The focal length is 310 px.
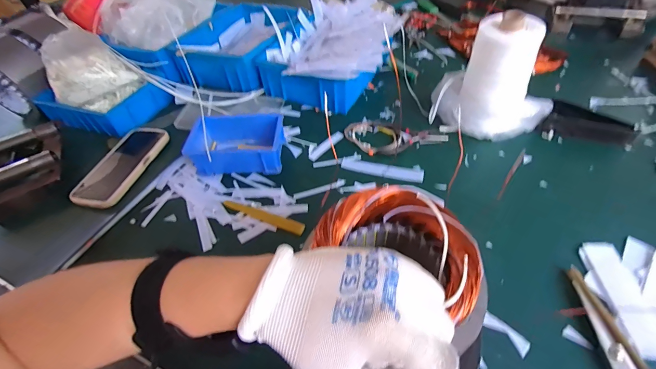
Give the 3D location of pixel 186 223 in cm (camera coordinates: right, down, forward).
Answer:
(-20.5, 5.6, 45.4)

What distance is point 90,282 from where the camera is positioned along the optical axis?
220 mm

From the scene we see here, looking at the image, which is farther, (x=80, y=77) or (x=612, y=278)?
(x=80, y=77)

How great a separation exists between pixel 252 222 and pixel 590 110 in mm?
627

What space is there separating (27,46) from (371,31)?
2.286 ft

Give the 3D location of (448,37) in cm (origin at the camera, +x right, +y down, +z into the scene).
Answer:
(30.2, -36.9, 78.6)

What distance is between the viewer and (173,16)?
2.156ft

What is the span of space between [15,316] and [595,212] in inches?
23.74

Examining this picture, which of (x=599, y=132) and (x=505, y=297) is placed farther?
(x=599, y=132)

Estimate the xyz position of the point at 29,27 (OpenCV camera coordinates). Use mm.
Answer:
(-594, -313, 625)

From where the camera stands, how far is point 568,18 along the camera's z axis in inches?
30.91

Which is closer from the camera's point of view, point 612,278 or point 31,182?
point 612,278

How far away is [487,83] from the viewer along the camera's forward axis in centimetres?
47.7

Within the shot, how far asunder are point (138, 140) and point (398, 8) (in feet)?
2.590

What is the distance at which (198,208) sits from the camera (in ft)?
1.535

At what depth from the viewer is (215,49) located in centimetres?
74.1

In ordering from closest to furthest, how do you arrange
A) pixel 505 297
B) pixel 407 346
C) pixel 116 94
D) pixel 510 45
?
pixel 407 346, pixel 505 297, pixel 510 45, pixel 116 94

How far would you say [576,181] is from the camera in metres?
0.453

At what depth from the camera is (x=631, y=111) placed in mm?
557

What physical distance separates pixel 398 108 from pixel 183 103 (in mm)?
430

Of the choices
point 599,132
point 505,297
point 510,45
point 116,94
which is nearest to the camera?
point 505,297

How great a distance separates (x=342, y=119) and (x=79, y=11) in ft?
2.163

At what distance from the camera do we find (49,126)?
0.558 meters
